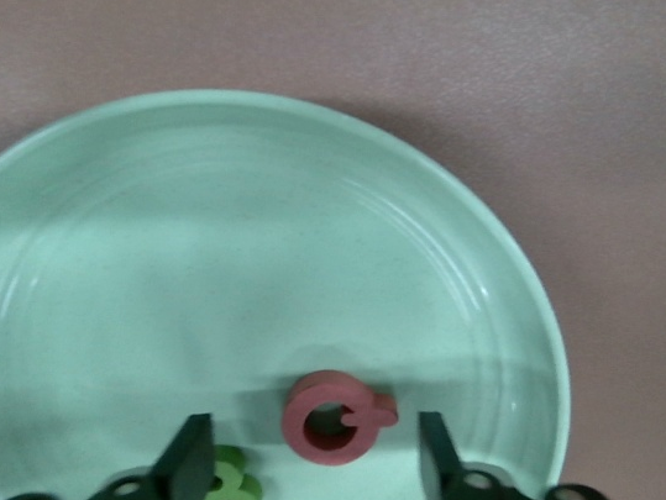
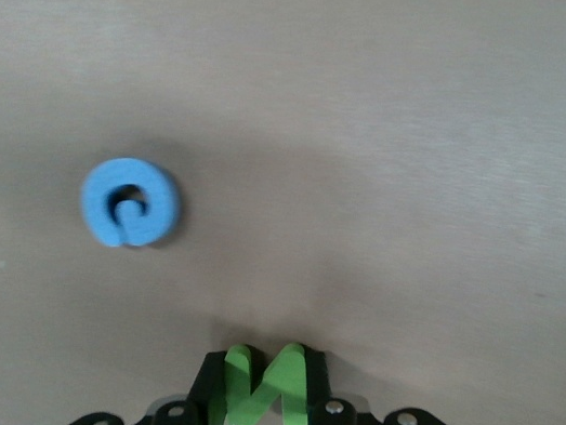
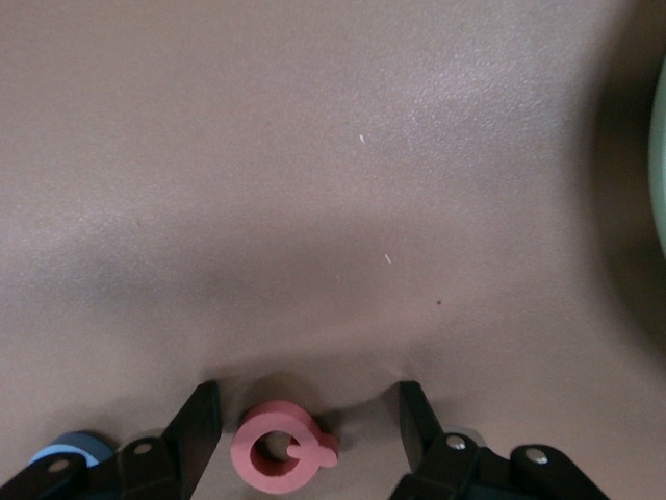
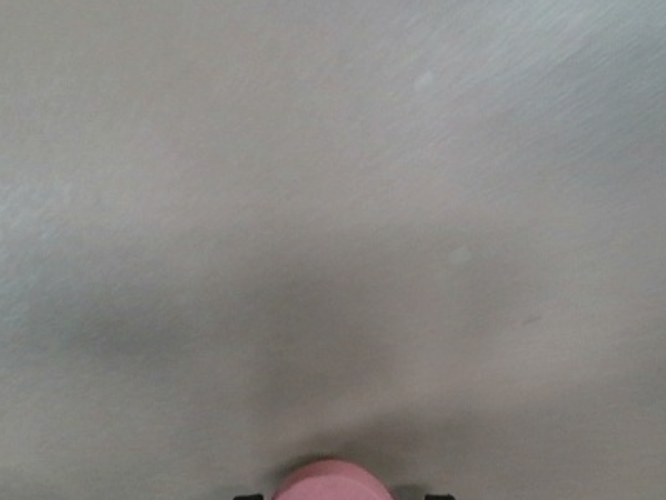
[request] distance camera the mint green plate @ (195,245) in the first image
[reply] It's about 14.9 cm away.
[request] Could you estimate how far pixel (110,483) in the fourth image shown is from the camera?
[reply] Estimated at 17.1 cm.
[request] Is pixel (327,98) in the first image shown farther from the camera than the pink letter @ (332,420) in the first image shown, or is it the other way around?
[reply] I'd go with the pink letter @ (332,420) in the first image shown.
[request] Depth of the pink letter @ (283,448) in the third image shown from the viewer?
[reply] The depth is 15.4 cm.
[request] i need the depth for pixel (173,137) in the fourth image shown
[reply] 16.0 cm from the camera.
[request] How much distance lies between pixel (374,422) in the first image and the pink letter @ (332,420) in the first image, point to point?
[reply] Straight line: 1.6 cm.
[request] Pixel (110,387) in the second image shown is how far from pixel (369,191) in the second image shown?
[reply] Roughly 12.6 cm.
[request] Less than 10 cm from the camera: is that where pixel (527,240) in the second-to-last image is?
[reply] No
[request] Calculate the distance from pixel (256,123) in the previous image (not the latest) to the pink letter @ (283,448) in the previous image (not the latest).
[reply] About 12.0 cm.
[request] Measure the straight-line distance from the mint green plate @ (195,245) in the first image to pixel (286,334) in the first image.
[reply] Close to 4.1 cm.
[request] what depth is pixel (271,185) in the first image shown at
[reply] Close to 14.2 cm.
